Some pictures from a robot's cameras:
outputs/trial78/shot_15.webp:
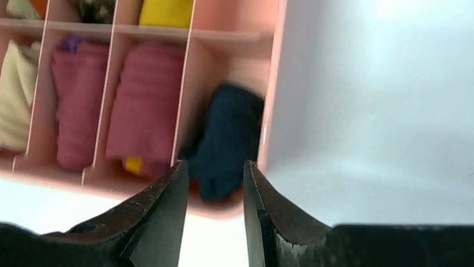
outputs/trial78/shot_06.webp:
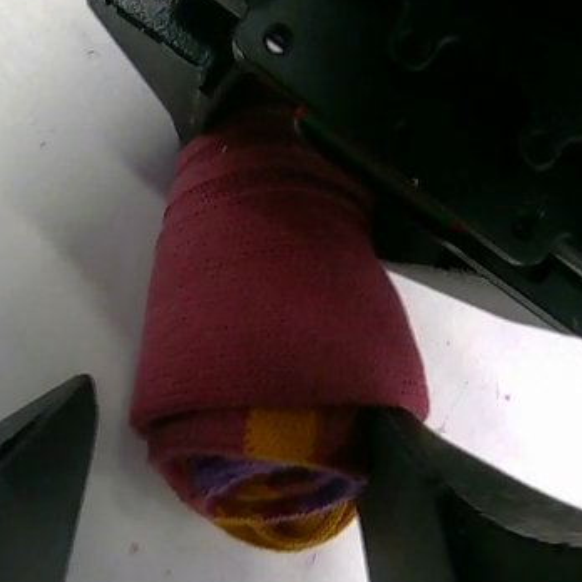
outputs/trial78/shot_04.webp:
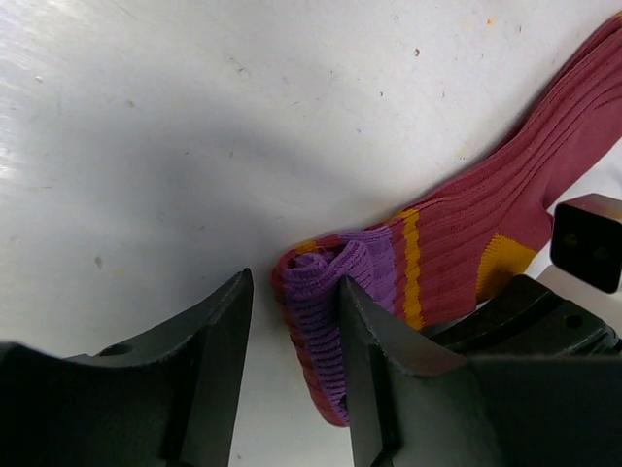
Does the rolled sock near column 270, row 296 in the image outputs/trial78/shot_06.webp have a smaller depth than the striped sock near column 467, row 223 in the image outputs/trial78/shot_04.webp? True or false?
true
